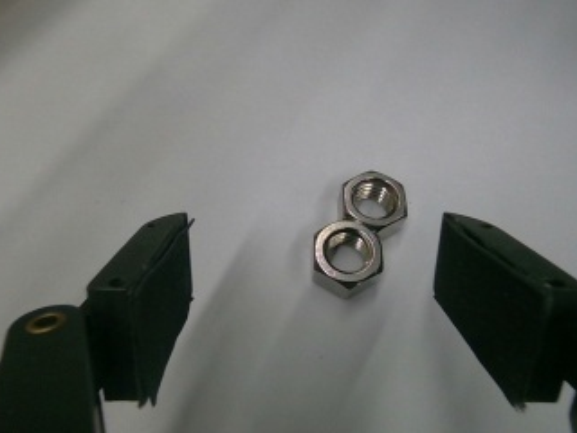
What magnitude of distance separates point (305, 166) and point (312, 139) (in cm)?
1.3

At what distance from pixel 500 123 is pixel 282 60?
0.303ft

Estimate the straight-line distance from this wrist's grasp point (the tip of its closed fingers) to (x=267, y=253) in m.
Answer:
0.020

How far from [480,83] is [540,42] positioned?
0.041m

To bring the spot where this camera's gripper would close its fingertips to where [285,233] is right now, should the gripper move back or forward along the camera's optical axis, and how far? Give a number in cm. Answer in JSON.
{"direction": "forward", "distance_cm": 1.9}

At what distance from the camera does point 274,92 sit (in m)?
0.162

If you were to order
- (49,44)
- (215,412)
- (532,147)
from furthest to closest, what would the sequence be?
(49,44)
(532,147)
(215,412)

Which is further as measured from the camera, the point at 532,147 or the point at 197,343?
the point at 532,147

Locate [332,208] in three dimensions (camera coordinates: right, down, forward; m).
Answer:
(0.015, -0.003, 0.136)

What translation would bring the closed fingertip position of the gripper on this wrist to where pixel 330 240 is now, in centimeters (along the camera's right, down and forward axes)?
(0.7, 0.1, 1.0)

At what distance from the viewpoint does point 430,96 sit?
0.529 feet

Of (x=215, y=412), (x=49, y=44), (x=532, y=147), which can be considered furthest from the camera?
(x=49, y=44)

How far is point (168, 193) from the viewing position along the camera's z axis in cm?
13.8

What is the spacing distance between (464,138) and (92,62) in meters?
0.160

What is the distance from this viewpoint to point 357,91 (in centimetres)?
16.2

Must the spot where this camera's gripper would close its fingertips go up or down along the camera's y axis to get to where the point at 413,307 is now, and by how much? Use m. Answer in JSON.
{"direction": "down", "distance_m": 0.021}

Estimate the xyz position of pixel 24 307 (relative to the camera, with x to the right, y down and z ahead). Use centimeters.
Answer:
(-8.3, 2.9, 11.8)

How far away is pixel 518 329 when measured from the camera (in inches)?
2.82

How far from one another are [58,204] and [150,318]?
0.290ft

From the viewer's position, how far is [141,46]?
0.571ft

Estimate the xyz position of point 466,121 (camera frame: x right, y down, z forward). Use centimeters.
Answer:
(6.9, -3.7, 15.5)

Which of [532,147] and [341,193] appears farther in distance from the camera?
[532,147]

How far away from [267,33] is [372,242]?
0.115 meters

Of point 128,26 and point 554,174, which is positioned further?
point 128,26

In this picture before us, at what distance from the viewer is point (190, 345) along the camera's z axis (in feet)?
0.374

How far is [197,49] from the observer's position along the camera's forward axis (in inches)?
6.81

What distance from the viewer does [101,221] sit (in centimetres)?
13.3
